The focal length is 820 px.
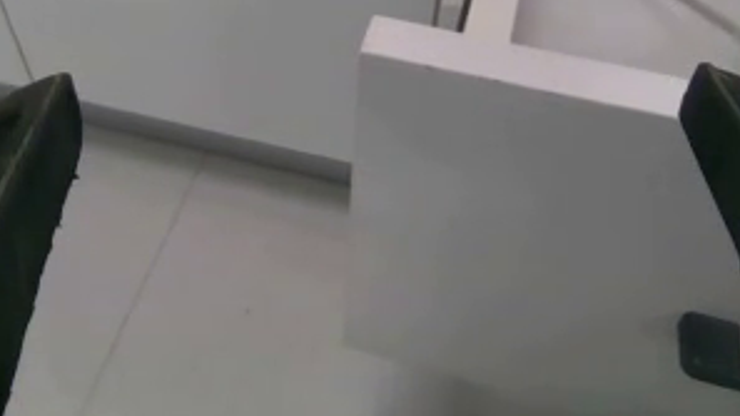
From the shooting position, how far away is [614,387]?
1.265 ft

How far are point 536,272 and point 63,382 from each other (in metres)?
0.588

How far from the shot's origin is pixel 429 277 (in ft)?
1.140

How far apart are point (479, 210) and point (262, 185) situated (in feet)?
2.020

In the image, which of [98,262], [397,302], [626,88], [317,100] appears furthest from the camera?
[98,262]

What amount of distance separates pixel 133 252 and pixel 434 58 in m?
0.660

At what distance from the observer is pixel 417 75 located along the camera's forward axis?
259 millimetres

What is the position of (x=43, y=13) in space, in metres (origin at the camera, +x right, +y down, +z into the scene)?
(-0.295, -0.174, 0.702)

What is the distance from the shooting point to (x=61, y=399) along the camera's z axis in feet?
2.505

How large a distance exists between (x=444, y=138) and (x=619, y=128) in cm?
5.6

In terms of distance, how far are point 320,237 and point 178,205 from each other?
0.524ft

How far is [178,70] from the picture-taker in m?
0.723

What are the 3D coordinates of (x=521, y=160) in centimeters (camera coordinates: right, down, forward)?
(5.0, -1.7, 27.7)

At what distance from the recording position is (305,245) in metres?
0.863

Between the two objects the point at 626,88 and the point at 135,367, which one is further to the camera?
the point at 135,367

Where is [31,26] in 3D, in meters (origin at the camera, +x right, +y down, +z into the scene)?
(-0.314, -0.168, 0.721)

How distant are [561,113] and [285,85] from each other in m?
0.473

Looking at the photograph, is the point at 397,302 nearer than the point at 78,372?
Yes

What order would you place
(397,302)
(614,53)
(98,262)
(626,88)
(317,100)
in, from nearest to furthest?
1. (626,88)
2. (397,302)
3. (614,53)
4. (317,100)
5. (98,262)

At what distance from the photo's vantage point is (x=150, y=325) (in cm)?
81.0

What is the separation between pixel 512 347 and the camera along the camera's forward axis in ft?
1.237

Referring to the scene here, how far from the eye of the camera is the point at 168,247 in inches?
33.73
